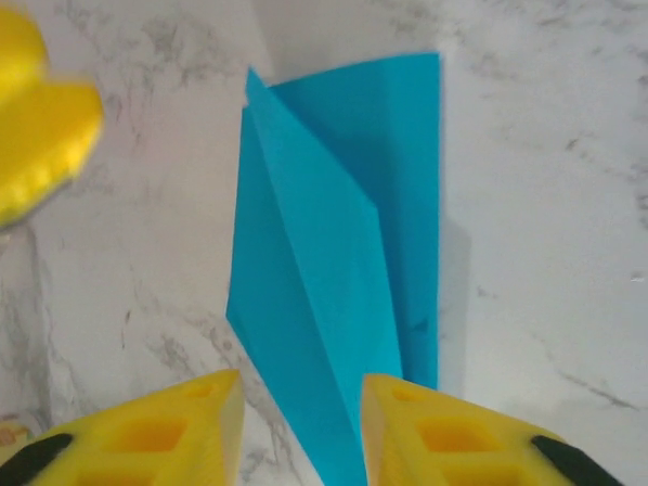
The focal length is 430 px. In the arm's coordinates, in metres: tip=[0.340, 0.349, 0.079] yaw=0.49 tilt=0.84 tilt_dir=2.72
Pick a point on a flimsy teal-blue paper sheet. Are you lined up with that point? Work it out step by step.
Flimsy teal-blue paper sheet: at (334, 291)
Going straight down, the gripper lands at: (410, 367)
Gap right in the picture ≈ -0.023 m
Gap up in the picture ≈ 0.026 m
Picture right, in the arm's axes = (cos(yaw), sin(yaw)) = (cos(0.49), sin(0.49)) = (0.882, 0.471)
Picture up, in the arm's axes = (-sin(yaw), cos(yaw)) = (-0.471, 0.882)
Move = gap right * picture right + gap up * picture up = -0.023 * (0.882, 0.471) + 0.026 * (-0.471, 0.882) = (-0.033, 0.012) m
Target = tip + move = (0.340, 0.349) + (-0.033, 0.012) = (0.307, 0.361) m
Distance to move = sqrt((-0.033)^2 + 0.012^2) = 0.035 m
Lined up (within 0.02 m)? 0.035 >= 0.02, so no
